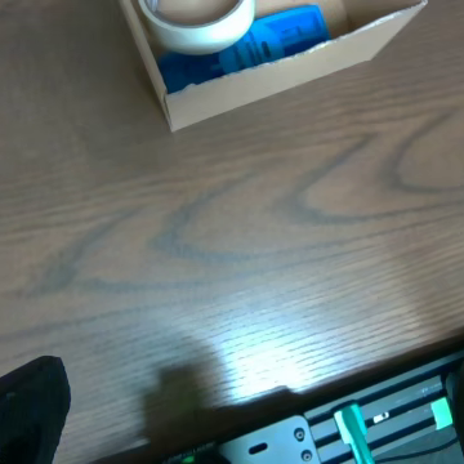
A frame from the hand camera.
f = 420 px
For the box near x=358, y=31 to end up at the tape roll, does it shift right or left? Answer in JSON. -> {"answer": "left"}
Is advancing the gripper 10 cm too little to take its fingertips up to the tape roll? Answer in JSON. -> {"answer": true}
Should the gripper go up or down in the frame to approach the tape roll? Answer in JSON. -> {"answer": "up"}
